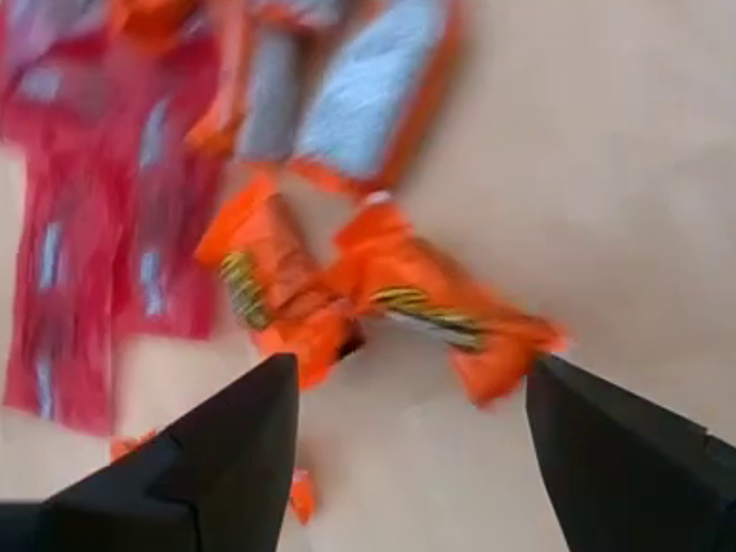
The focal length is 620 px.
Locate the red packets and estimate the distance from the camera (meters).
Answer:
[78,242], 0.243 meters

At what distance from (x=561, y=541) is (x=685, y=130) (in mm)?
117

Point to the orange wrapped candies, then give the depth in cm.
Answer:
(373,301), 16.6 cm

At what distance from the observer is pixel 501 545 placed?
18.1cm

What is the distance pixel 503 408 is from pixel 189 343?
0.116 meters

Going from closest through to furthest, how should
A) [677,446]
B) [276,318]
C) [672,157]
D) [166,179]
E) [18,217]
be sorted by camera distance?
[677,446]
[672,157]
[276,318]
[166,179]
[18,217]

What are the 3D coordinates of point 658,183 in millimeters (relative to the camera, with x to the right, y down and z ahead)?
(78, -25, 165)

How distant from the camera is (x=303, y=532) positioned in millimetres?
208

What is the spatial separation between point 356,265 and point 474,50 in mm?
76

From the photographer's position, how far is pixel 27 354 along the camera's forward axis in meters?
0.258

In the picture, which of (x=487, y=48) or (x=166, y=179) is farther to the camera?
(x=166, y=179)

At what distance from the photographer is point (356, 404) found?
0.201 meters

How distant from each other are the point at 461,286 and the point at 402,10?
81 mm

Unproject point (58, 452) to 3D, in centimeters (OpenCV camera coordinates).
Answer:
(-13.2, 7.5, 25.9)

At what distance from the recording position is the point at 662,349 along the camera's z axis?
0.164 meters

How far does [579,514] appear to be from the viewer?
0.285 ft

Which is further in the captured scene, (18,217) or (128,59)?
(18,217)

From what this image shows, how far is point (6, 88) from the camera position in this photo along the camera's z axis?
0.871 feet

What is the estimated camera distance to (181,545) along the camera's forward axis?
53 mm
